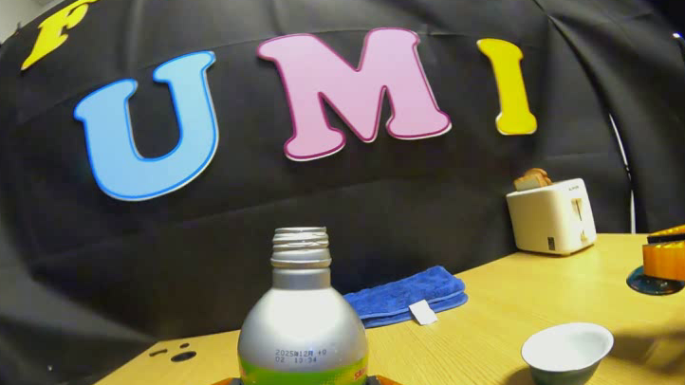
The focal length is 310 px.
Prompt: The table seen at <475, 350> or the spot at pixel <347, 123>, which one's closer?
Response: table seen at <475, 350>

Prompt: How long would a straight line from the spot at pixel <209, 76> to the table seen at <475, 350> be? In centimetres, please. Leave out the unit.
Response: 68.7

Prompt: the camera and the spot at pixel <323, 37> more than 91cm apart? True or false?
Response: False.

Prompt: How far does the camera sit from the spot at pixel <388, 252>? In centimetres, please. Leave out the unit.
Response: 60.7

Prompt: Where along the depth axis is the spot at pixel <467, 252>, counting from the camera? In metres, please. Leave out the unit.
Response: 0.654

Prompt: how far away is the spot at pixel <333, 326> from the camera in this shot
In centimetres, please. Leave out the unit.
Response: 10.8

